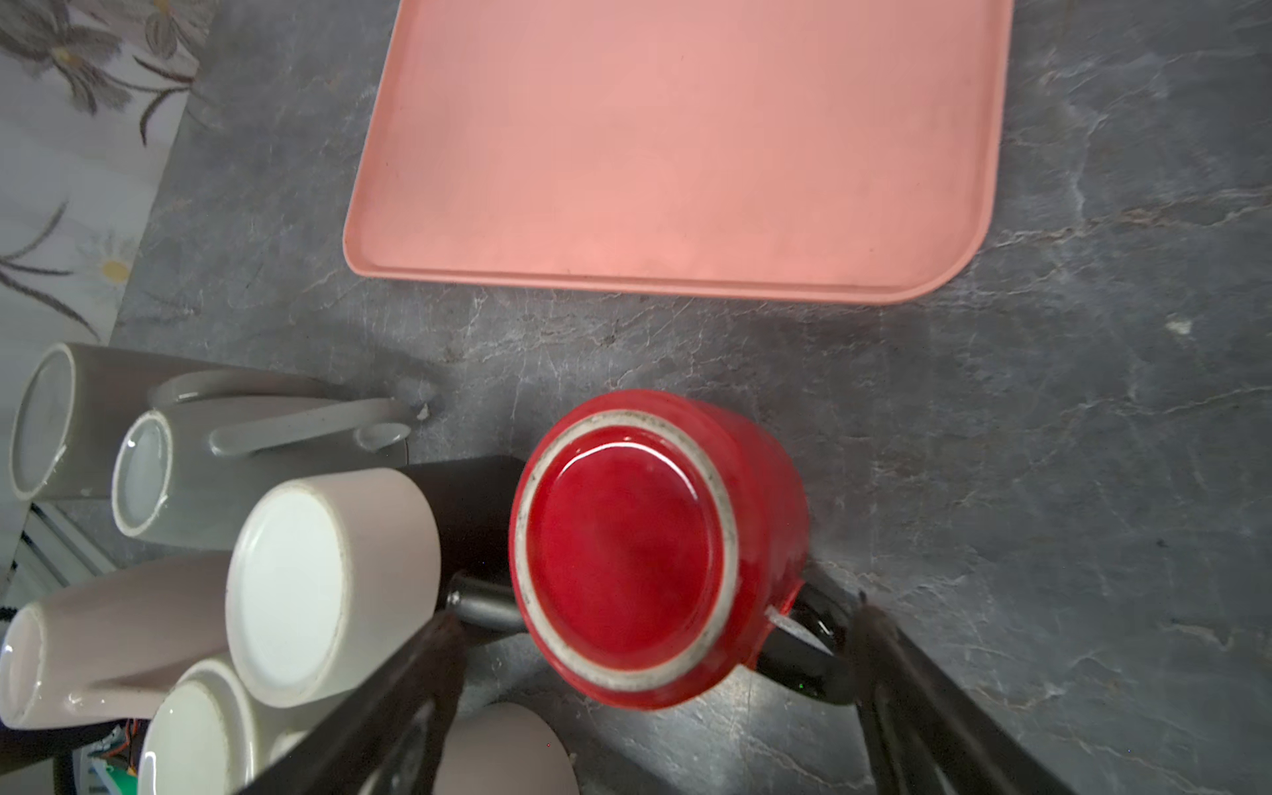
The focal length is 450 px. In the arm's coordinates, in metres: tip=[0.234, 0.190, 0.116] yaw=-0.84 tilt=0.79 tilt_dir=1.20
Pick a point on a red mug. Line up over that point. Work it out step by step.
Red mug: at (660, 509)
Where the gripper would land: (686, 611)
Offset right in the picture ≈ -0.007 m
Offset up in the picture ≈ 0.024 m
Picture right, in the arm's axes = (cos(yaw), sin(yaw)) = (cos(-0.84), sin(-0.84)) = (0.667, -0.745)
Picture up, in the arm's axes = (-sin(yaw), cos(yaw)) = (0.745, 0.667)
Move = offset right × picture right + offset up × picture up = -0.007 × (0.667, -0.745) + 0.024 × (0.745, 0.667) = (0.013, 0.021) m
New position = tip + move = (0.234, 0.190) + (0.013, 0.021) = (0.247, 0.211) m
Length of the move = √(0.013² + 0.021²) = 0.025 m
Lined up to begin with (within 0.02 m)? 0.025 ≥ 0.02, so no
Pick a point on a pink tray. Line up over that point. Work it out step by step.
Pink tray: at (695, 147)
Where the gripper would land: (686, 611)
Offset right in the picture ≈ -0.017 m (measured parallel to the ground, though from here the point appears right of the landing spot)
Offset up in the picture ≈ 0.189 m
Picture right, in the arm's axes = (cos(yaw), sin(yaw)) = (cos(-0.84), sin(-0.84)) = (0.667, -0.745)
Picture up, in the arm's axes = (-sin(yaw), cos(yaw)) = (0.745, 0.667)
Move = offset right × picture right + offset up × picture up = -0.017 × (0.667, -0.745) + 0.189 × (0.745, 0.667) = (0.129, 0.139) m
New position = tip + move = (0.234, 0.190) + (0.129, 0.139) = (0.363, 0.329) m
Length of the move = √(0.129² + 0.139²) = 0.190 m
Lined up to begin with (within 0.02 m)? 0.190 ≥ 0.02, so no
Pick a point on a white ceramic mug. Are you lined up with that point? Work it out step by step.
White ceramic mug: at (126, 631)
Where the gripper would land: (686, 611)
Offset right in the picture ≈ -0.313 m
Offset up in the picture ≈ -0.036 m
Picture right, in the arm's axes = (cos(yaw), sin(yaw)) = (cos(-0.84), sin(-0.84)) = (0.667, -0.745)
Picture up, in the arm's axes = (-sin(yaw), cos(yaw)) = (0.745, 0.667)
Move = offset right × picture right + offset up × picture up = -0.313 × (0.667, -0.745) + (-0.036) × (0.745, 0.667) = (-0.236, 0.209) m
New position = tip + move = (0.234, 0.190) + (-0.236, 0.209) = (-0.002, 0.399) m
Length of the move = √((-0.236)² + 0.209²) = 0.315 m
Lined up (within 0.02 m)? 0.315 ≥ 0.02, so no
